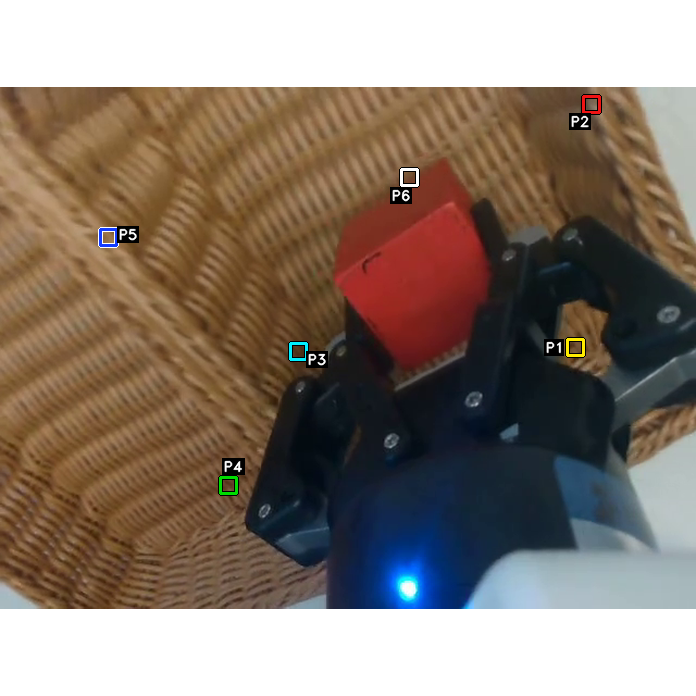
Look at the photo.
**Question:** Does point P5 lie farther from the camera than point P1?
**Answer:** No.

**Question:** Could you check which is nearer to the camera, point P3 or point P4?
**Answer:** Looks like point P3.

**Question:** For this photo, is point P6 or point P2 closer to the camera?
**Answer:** The closer one is point P2.

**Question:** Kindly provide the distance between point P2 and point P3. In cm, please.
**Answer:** Roughly 16.2 cm in a straight line.

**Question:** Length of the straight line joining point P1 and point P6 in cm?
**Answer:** About 11.3 cm, straight-line.

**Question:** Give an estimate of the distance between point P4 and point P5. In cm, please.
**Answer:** approx 20.2 cm

